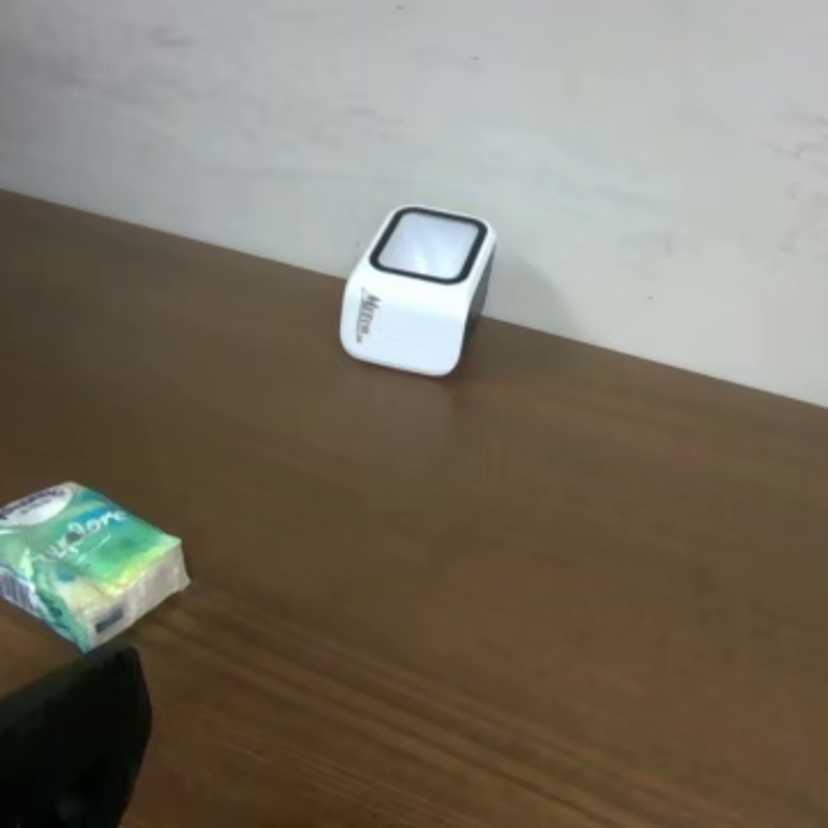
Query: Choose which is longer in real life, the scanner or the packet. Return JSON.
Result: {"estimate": "scanner"}
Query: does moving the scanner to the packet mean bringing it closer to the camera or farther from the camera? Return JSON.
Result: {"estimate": "closer"}
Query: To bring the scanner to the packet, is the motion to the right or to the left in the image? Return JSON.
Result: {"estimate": "left"}
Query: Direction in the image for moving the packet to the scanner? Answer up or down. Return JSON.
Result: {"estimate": "up"}
